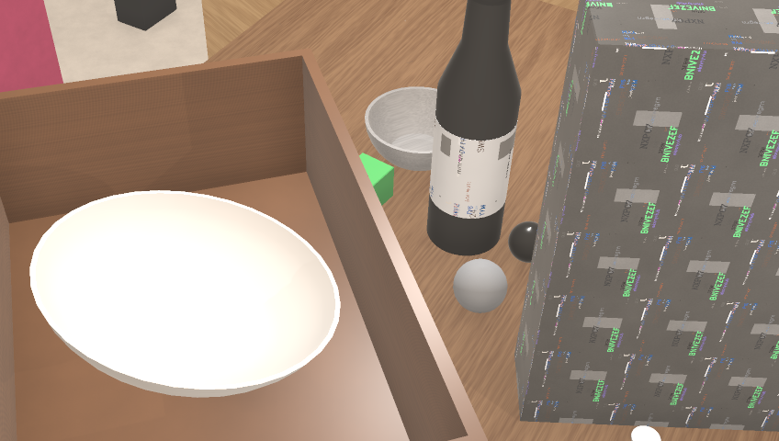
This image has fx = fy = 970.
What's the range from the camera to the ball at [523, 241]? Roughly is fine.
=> about 74cm
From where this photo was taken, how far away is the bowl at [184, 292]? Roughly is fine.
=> about 62cm
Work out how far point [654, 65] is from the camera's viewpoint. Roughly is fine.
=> about 46cm
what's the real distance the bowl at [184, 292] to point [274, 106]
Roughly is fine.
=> about 21cm
